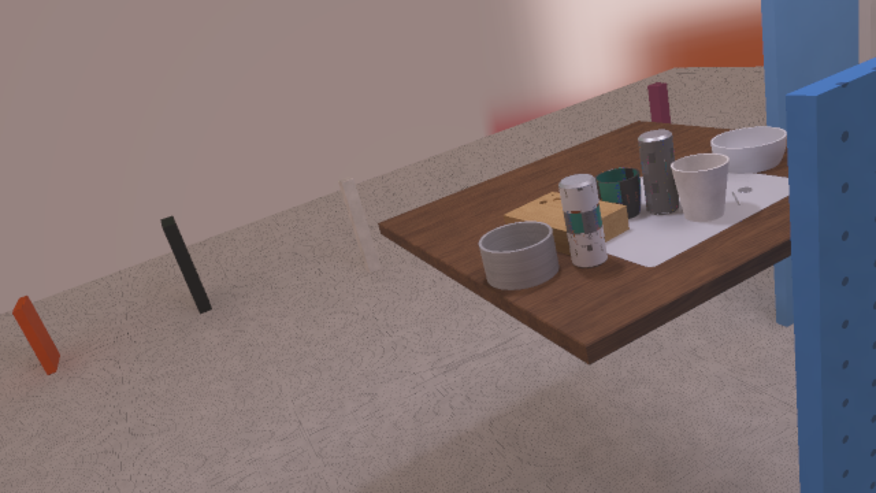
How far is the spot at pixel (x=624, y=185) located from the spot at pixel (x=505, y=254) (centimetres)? 26.9
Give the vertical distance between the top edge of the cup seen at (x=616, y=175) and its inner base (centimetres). 6.5
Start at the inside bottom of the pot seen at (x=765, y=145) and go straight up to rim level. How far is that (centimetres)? 4.5
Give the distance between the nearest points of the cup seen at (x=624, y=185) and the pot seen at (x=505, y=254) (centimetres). 14.7
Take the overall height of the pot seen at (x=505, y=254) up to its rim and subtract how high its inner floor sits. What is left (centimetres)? 5.7
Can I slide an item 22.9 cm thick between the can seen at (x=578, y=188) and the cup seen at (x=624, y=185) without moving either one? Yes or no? No.
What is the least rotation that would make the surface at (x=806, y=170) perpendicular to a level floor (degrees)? 0
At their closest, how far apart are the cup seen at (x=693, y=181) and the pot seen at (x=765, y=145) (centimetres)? 13.5
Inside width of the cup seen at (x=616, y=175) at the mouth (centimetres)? 6.8
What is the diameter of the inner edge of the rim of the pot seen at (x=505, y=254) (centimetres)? 10.5
